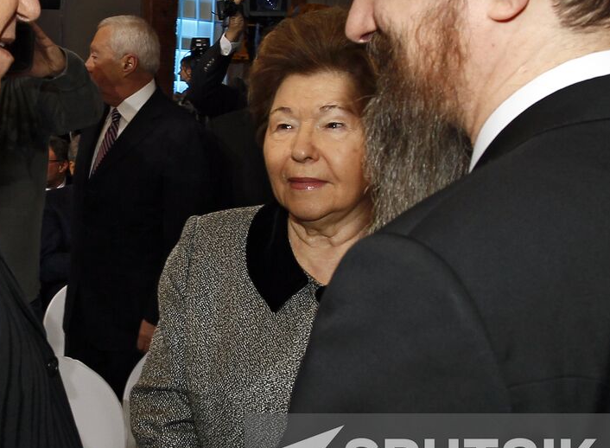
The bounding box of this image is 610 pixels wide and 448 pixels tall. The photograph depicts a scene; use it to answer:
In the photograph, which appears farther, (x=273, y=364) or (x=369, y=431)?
(x=273, y=364)

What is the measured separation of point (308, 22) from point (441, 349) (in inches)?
58.5

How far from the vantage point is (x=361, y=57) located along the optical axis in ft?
7.05

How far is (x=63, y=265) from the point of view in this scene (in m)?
5.20

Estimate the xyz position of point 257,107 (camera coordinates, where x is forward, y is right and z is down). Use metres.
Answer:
(2.35, -0.13, -0.32)

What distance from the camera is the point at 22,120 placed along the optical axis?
3.40 metres

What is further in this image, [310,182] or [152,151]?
[152,151]

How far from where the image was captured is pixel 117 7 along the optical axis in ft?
52.3

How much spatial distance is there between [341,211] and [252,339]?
377mm

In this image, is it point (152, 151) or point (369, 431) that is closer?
point (369, 431)

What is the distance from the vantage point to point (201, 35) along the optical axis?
18765 mm

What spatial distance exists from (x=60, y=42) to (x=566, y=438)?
15.8m

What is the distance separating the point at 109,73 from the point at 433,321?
11.6 ft

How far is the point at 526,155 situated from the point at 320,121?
4.15 ft

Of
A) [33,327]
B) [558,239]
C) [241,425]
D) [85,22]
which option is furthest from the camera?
[85,22]

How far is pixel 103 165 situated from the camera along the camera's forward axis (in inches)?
156

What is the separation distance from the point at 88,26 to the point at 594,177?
1576 centimetres

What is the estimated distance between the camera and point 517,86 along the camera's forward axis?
1013 mm

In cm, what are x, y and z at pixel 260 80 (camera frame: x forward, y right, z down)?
(227, -12, -38)

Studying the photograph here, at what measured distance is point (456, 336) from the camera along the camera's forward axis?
80 centimetres

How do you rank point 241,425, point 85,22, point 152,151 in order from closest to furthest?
point 241,425
point 152,151
point 85,22

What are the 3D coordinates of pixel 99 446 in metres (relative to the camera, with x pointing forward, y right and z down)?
(2.77, -0.66, 0.71)

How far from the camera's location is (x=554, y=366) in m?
0.82
